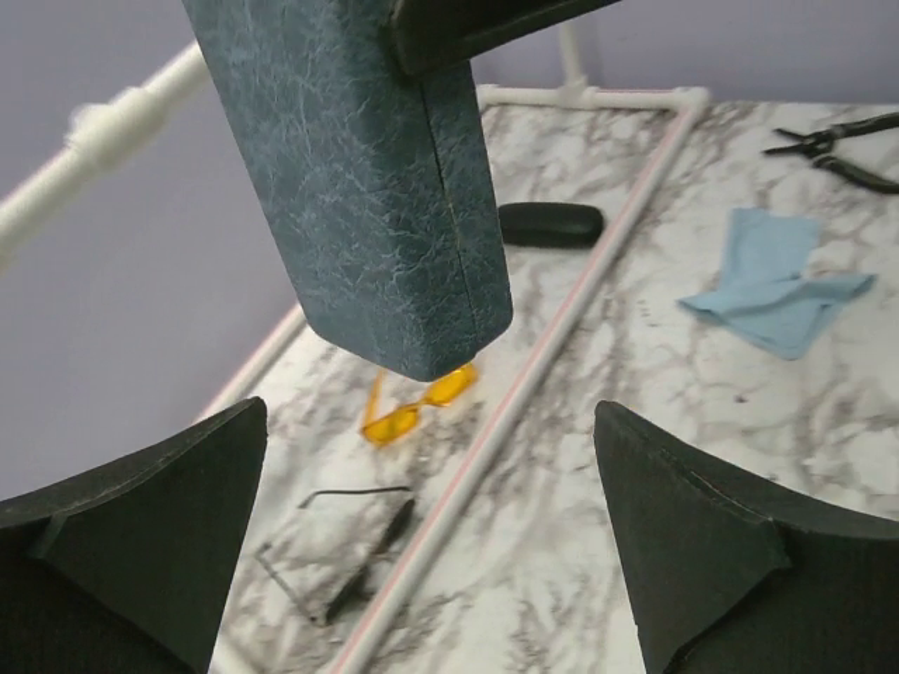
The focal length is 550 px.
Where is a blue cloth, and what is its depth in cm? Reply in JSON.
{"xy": [778, 309], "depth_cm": 54.7}
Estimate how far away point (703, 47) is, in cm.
76.0
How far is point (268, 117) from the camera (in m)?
0.13
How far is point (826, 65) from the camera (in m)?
0.69
